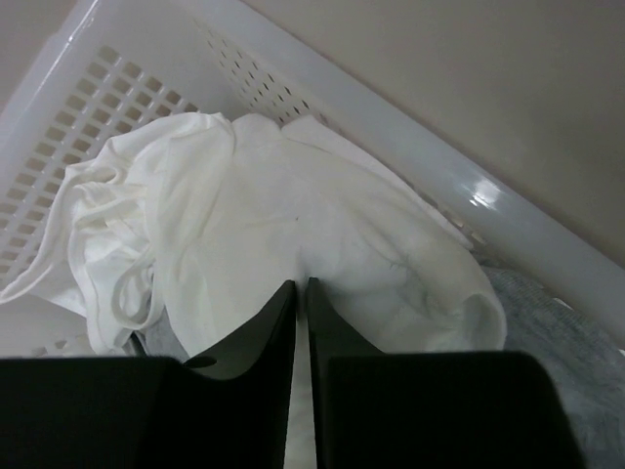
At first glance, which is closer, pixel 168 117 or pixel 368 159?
pixel 368 159

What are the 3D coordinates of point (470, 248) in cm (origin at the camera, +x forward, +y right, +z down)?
(12.9, 5.3, 0.4)

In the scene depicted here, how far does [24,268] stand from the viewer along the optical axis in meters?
0.23

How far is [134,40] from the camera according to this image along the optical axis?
19.0cm

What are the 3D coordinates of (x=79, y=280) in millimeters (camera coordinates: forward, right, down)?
(238, -147, 27)

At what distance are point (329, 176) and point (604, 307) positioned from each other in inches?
3.86

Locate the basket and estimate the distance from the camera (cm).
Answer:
(128, 98), 20.8 cm

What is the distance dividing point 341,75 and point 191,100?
0.12 metres

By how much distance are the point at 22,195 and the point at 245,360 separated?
0.655 ft

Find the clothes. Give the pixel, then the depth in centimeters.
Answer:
(292, 206), 15.9 centimeters

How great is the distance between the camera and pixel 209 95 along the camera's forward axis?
0.23 metres

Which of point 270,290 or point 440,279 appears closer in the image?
point 440,279

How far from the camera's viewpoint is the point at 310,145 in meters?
0.16

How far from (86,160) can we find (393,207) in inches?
7.11

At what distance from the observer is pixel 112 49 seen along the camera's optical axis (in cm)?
19.0

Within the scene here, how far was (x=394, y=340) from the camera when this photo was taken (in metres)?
0.13

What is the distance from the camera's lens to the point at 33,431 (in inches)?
1.19

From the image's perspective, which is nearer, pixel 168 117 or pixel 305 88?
pixel 305 88

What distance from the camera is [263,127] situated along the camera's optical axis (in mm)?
191
